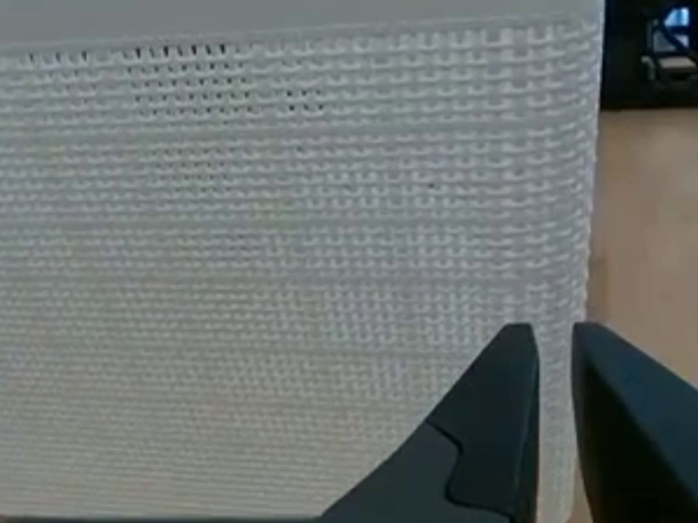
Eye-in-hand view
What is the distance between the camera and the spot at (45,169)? 229 mm
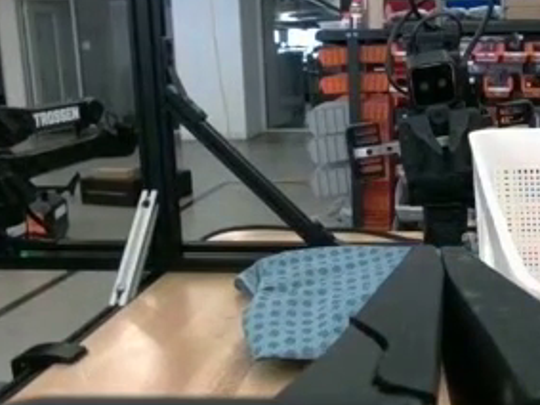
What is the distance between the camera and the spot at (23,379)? 573 mm
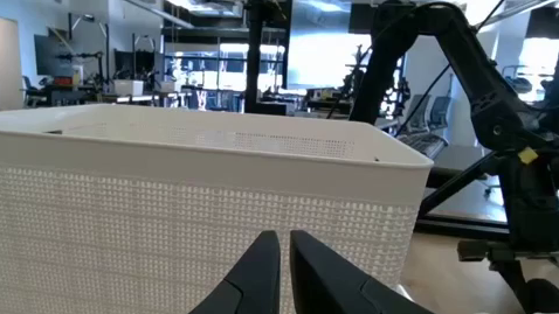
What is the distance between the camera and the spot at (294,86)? 1231 mm
